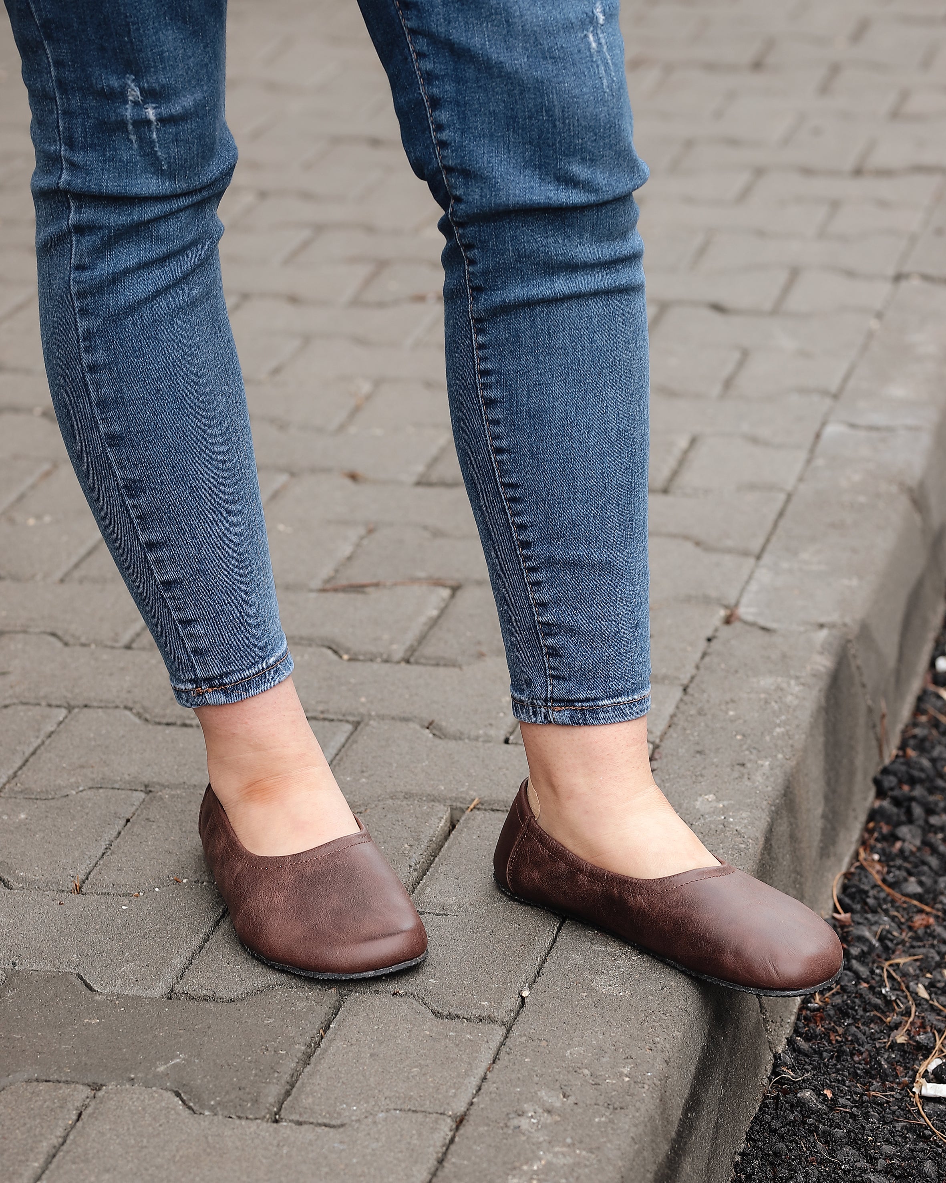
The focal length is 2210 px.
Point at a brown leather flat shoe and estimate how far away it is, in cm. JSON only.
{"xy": [675, 912], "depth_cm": 145.3}
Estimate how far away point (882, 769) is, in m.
1.957
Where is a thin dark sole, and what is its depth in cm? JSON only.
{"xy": [675, 963], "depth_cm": 146.6}
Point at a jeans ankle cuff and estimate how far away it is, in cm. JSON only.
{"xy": [583, 711], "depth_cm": 145.7}
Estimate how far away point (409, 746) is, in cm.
175.0
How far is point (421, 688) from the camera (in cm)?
183.6
